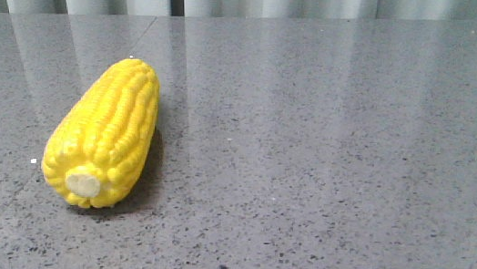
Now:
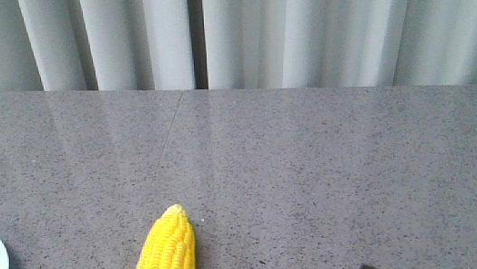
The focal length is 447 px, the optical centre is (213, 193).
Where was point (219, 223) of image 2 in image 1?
[189, 95]
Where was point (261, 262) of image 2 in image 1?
[234, 119]
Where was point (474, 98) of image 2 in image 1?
[457, 28]
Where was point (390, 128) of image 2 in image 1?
[373, 41]
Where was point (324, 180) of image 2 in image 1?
[305, 70]
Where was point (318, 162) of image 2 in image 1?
[298, 60]
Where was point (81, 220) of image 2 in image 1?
[32, 89]
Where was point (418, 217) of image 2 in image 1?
[405, 93]
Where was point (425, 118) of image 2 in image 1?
[409, 37]
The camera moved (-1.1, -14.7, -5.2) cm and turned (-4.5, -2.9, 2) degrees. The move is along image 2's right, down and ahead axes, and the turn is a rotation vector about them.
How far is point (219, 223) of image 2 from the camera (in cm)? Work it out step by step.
In image 1: (189, 95)
Lens distortion: small
Corrected for the turn = (189, 95) rotated by (4.5, 2.9, -2) degrees = (207, 58)
Shift in y = 58 - 223 = -165 px
Pixels from centre = 58 - 193 = -135 px
Depth = (focal length × move down - pixels from centre × move ahead) / shift = (447 × (-14.7) - (-135) × (-5.2)) / (-165) = (-6570.9 - 702) / (-165) = -7272.9 / (-165) = 44.1 cm
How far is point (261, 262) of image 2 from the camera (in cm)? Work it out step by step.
In image 1: (234, 119)
Lens distortion: small
Corrected for the turn = (234, 119) rotated by (4.5, 2.9, -2) degrees = (254, 81)
Shift in y = 81 - 262 = -181 px
Pixels from centre = 81 - 193 = -112 px
Depth = (focal length × move down - pixels from centre × move ahead) / shift = (447 × (-14.7) - (-112) × (-5.2)) / (-181) = (-6570.9 - 582.4) / (-181) = -7153.3 / (-181) = 39.5 cm
